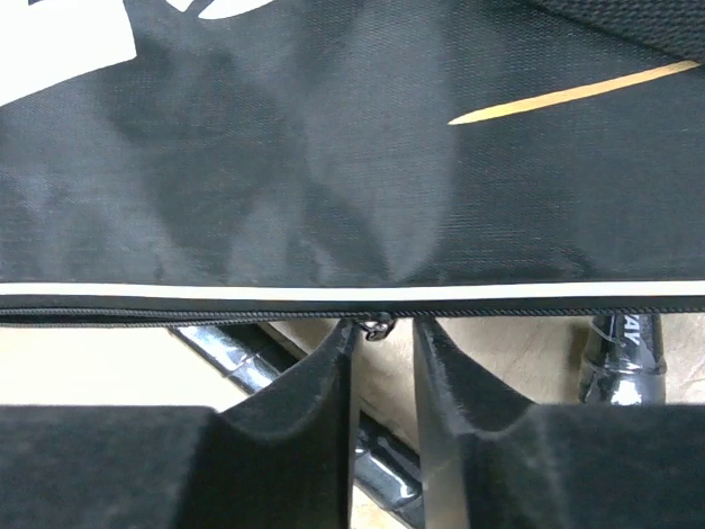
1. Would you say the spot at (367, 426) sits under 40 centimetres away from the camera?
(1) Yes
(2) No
(1)
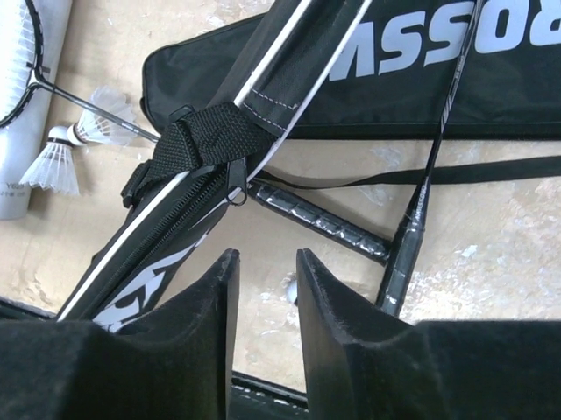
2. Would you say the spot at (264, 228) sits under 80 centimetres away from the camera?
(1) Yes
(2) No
(1)
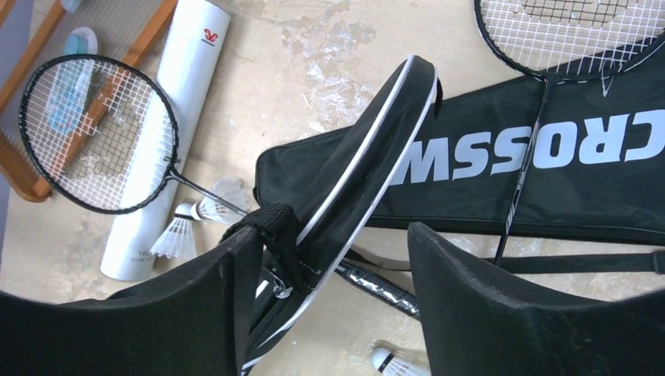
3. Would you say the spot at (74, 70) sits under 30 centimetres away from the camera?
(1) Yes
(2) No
(2)
